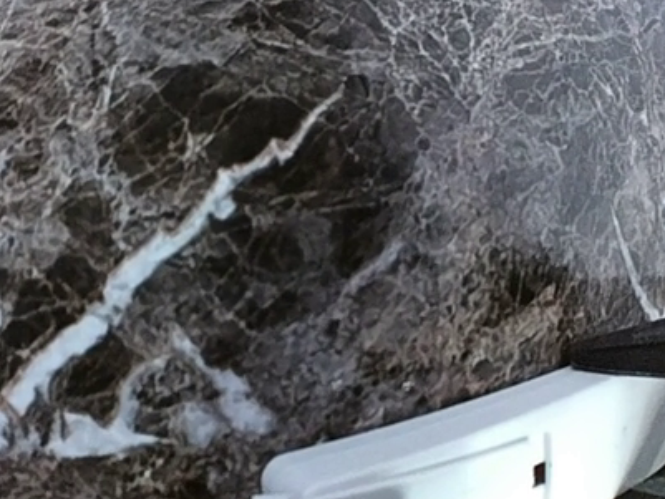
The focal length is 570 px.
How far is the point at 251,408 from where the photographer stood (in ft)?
0.36

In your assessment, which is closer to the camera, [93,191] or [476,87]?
[93,191]

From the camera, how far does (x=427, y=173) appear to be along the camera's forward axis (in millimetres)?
131

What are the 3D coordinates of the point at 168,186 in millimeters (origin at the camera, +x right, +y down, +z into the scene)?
(-31, -12, 105)

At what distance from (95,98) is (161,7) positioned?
0.02m

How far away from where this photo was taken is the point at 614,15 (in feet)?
0.57

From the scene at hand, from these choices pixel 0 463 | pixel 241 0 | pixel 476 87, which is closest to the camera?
pixel 0 463

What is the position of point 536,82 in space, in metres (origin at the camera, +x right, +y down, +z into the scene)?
(0.059, -0.047, 0.151)

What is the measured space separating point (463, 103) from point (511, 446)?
8.2cm

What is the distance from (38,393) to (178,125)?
0.190ft

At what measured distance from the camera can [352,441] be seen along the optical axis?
0.11 metres

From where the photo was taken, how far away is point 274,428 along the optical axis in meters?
0.11

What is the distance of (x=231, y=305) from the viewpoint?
109 mm

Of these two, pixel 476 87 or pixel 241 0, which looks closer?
pixel 241 0

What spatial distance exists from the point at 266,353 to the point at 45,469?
0.05 meters

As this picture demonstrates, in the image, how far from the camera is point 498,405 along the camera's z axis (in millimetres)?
122

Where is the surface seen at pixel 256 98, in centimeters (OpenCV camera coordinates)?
(-1.5, -3.1, 11.4)

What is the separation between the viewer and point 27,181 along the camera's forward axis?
0.09 metres

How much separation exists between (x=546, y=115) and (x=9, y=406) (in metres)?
0.15

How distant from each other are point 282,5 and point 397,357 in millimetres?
82

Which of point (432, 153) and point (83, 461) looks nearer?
point (83, 461)

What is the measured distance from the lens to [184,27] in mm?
108

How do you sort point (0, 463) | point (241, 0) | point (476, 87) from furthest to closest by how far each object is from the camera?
point (476, 87)
point (241, 0)
point (0, 463)
